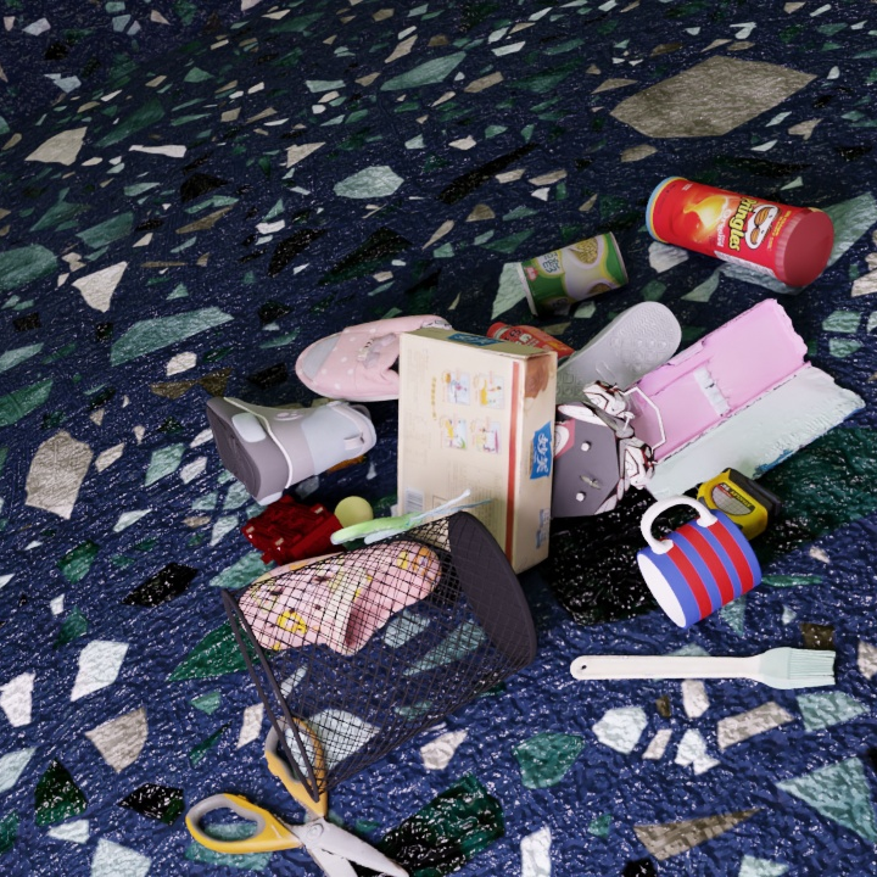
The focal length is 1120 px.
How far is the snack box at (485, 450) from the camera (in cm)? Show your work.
Opposite edges: (529, 346), (518, 573)
True span across the view ≈ 21.6 cm
Span in pixels = √((529 - 518)² + (573 - 346)²) = 227 px
Depth = focal length · true span / span in pixels = 1120 · 21.6 / 227 = 106.6 cm
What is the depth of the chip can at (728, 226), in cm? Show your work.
Opposite edges: (650, 196), (829, 256)
True span across the view ≈ 21.9 cm
Span in pixels = √((829 - 650)² + (256 - 196)²) = 189 px
Depth = focal length · true span / span in pixels = 1120 · 21.9 / 189 = 129.8 cm
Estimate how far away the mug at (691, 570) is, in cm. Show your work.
Opposite edges: (658, 501), (723, 605)
True span across the view ≈ 10.4 cm
Span in pixels = √((723 - 658)² + (605 - 501)²) = 123 px
Depth = focal length · true span / span in pixels = 1120 · 10.4 / 123 = 94.7 cm
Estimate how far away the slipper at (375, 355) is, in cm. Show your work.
Opposite edges: (302, 351), (451, 328)
True span across the view ≈ 16.4 cm
Span in pixels = √((451 - 302)² + (351 - 328)²) = 151 px
Depth = focal length · true span / span in pixels = 1120 · 16.4 / 151 = 121.6 cm
